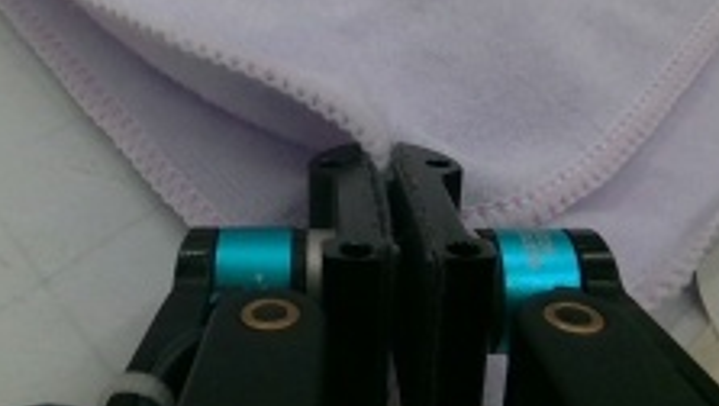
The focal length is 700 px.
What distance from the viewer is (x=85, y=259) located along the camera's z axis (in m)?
0.11

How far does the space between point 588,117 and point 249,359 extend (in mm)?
94

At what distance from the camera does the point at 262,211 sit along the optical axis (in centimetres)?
10.2

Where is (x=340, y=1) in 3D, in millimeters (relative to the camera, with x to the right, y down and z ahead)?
(-4, -41, 139)

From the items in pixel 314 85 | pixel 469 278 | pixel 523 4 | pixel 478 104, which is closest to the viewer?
pixel 469 278

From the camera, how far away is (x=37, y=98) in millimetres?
125

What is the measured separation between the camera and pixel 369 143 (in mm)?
103

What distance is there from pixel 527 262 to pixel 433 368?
0.02 meters

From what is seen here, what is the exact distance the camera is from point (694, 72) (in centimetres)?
15.2

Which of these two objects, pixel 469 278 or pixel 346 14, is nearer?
pixel 469 278

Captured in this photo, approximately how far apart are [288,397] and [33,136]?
0.09m

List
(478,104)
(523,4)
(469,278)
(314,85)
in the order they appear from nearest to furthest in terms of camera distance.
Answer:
1. (469,278)
2. (314,85)
3. (478,104)
4. (523,4)

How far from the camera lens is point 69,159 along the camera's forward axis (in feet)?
0.39

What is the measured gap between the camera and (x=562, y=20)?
0.15 m

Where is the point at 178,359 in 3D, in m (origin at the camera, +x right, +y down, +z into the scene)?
(-0.018, 0.016, 0.071)

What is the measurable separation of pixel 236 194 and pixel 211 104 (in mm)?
20

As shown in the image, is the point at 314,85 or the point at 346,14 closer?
the point at 314,85

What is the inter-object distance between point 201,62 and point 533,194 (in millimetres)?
56

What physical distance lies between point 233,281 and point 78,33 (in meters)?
0.07

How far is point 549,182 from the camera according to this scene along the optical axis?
11.4cm

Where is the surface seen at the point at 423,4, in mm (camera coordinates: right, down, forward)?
(13, -41, 143)

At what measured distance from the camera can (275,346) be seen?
65mm

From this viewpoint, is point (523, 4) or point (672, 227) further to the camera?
point (523, 4)
